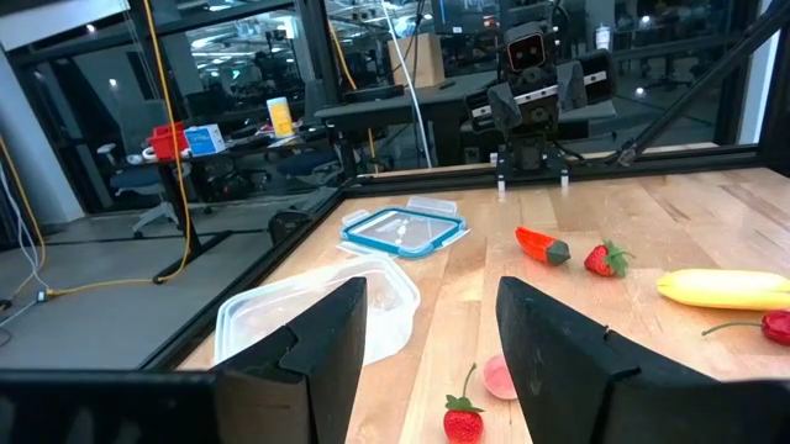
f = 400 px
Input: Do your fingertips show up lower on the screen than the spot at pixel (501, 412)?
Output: No.
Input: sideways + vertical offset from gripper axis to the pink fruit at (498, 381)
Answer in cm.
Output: Right by 6.3cm; down by 15.3cm.
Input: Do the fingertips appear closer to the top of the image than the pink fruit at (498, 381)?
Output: Yes.
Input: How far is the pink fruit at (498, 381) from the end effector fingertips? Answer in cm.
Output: 21.8cm.
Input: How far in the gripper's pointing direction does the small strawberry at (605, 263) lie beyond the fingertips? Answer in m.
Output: 0.276m.
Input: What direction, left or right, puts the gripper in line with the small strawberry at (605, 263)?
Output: Right.
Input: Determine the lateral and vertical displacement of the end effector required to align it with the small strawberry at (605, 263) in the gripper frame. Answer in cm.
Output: Right by 20.1cm; down by 12.0cm.
